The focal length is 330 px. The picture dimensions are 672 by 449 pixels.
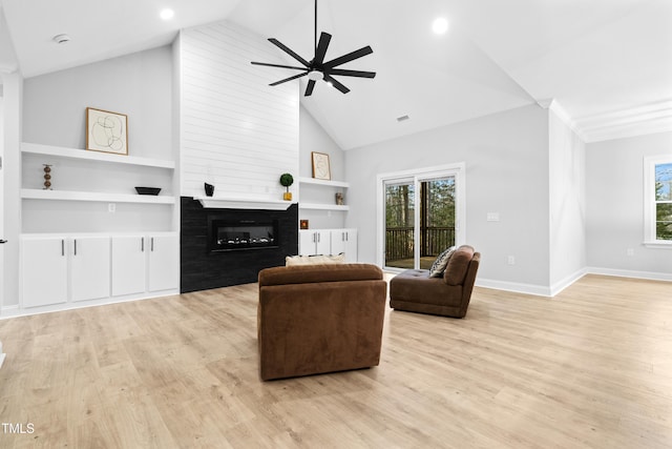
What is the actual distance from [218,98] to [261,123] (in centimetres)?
84

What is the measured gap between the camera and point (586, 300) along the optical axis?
181 inches

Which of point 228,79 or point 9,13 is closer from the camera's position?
point 9,13

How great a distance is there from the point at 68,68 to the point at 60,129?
85cm

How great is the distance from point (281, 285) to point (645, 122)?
6986 mm

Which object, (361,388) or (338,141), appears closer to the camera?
(361,388)

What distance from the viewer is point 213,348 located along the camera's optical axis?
289cm

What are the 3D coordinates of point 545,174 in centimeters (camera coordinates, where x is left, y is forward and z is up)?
(-308, 488, 74)

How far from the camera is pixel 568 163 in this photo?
5742mm

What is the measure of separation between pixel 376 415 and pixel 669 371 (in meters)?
2.28

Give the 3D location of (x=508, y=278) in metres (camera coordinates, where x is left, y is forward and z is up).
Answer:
(-2.74, 5.26, -0.85)

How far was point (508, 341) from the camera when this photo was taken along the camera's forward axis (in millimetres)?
3051

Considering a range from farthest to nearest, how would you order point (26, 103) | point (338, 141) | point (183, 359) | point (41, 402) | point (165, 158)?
point (338, 141)
point (165, 158)
point (26, 103)
point (183, 359)
point (41, 402)

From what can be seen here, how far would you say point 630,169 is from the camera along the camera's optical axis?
6.36 metres

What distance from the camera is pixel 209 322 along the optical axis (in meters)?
3.65

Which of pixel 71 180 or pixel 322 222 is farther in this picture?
pixel 322 222

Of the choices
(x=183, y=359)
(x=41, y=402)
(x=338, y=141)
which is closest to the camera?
(x=41, y=402)

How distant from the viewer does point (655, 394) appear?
6.89 feet

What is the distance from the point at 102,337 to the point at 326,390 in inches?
94.6

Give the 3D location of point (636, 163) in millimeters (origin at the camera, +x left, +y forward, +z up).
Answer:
(-5697, 6281, 1153)

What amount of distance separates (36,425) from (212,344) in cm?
131

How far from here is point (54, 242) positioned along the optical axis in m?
3.99

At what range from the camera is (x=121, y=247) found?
4.50 metres
